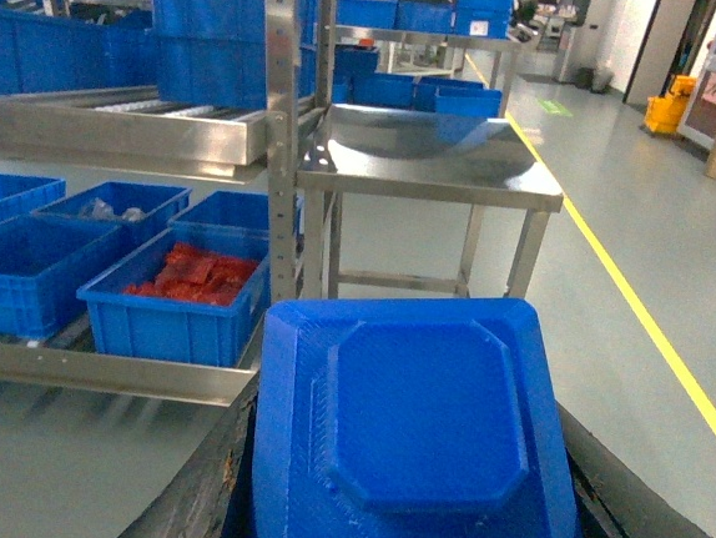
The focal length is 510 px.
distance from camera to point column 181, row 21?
123.0 centimeters

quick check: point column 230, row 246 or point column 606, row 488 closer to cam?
point column 606, row 488

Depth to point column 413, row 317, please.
7.1 centimeters

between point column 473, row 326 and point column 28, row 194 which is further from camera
point column 28, row 194

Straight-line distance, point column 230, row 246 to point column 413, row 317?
147.7 centimeters

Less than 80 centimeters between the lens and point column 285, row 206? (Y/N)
N

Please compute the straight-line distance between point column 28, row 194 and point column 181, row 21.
95.6 centimeters

